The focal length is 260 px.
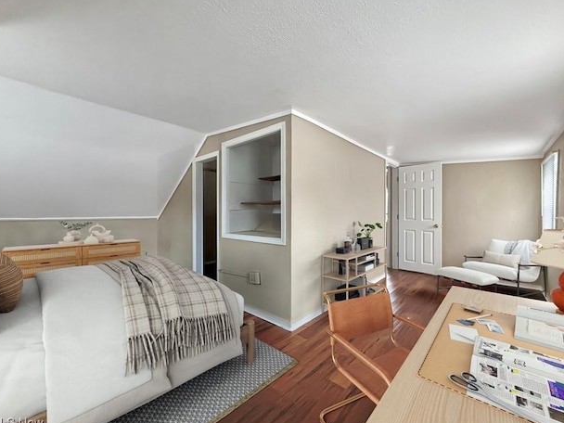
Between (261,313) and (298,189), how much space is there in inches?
59.4

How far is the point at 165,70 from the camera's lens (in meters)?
1.93

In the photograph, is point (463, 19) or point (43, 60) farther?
point (43, 60)

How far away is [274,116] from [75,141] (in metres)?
2.41

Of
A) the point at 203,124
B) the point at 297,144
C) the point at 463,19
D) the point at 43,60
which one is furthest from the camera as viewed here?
the point at 203,124

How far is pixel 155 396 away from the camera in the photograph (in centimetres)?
150

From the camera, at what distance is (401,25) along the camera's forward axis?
1.41m

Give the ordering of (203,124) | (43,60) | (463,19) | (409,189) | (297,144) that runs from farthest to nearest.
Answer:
(409,189) → (203,124) → (297,144) → (43,60) → (463,19)

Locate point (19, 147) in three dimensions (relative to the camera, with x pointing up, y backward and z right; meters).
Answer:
(0.71, -2.85, -2.90)

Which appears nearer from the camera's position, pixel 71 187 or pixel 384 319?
pixel 384 319

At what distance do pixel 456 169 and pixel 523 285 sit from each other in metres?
2.21

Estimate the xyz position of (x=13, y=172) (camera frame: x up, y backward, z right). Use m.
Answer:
(0.47, -3.04, -3.18)

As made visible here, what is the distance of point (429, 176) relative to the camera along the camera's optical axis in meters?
4.82

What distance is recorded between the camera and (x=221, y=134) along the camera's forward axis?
11.4 feet

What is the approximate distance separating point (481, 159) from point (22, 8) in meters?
5.98

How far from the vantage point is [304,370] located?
6.70ft

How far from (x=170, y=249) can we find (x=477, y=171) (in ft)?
19.0

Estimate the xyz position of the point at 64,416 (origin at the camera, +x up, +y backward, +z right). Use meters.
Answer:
(-0.98, -1.22, -1.04)

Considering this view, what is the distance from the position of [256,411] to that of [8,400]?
1250 millimetres

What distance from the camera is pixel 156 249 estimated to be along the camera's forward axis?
192 inches

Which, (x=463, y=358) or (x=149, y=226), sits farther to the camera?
(x=149, y=226)

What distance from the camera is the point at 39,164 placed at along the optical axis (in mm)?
3123

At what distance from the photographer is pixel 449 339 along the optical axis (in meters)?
1.15
